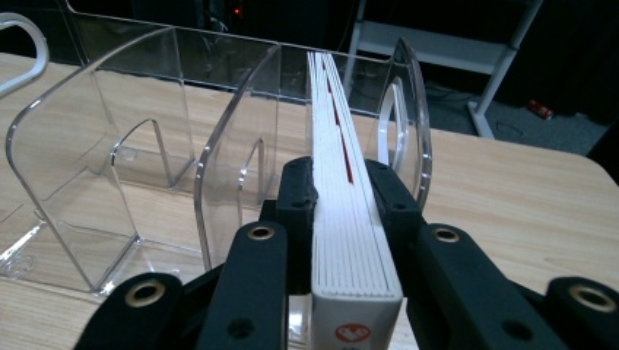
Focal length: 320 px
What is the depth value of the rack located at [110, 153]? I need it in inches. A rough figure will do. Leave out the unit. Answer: 7
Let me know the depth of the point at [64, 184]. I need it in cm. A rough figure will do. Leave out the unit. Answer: 16
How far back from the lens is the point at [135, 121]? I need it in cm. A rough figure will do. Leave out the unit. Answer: 21
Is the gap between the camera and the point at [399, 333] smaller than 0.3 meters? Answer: Yes
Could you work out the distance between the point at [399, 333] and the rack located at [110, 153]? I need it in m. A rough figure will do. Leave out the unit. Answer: 0.21
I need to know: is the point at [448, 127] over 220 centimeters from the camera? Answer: No
